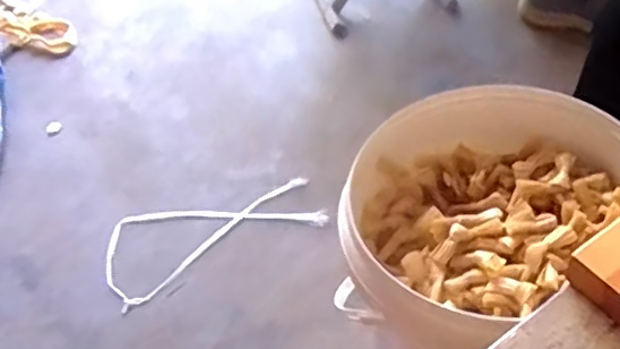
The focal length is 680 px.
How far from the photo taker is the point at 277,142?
120.7 centimetres

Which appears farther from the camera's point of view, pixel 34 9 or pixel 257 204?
pixel 34 9

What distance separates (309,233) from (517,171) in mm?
438

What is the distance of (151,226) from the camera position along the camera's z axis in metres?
1.128

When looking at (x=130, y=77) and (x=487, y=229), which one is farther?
(x=130, y=77)

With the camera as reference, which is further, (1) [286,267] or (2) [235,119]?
(2) [235,119]

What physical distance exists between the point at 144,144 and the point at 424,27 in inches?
23.41

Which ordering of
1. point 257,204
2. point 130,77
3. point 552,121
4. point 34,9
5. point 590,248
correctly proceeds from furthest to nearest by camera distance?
point 34,9
point 130,77
point 257,204
point 552,121
point 590,248

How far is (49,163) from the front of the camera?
1.257 metres

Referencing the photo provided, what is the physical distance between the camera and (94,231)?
1153 mm

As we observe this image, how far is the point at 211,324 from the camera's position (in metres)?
0.974

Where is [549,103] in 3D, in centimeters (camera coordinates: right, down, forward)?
(25.8, -7.6, 72.9)

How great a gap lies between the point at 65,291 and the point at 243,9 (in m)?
0.869

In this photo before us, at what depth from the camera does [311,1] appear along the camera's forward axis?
62.24 inches

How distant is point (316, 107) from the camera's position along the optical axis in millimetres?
1266

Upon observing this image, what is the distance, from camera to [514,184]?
69.7cm

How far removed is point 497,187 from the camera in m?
0.709

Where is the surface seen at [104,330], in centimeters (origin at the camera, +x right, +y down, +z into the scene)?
(-29.5, 22.7, 99.3)

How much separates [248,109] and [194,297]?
0.396 metres

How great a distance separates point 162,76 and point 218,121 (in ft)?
0.659

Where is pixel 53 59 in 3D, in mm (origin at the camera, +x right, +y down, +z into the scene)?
(-536, -236, 1525)

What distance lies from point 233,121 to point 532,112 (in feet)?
2.143

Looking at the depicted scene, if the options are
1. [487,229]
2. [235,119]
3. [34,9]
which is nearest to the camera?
[487,229]
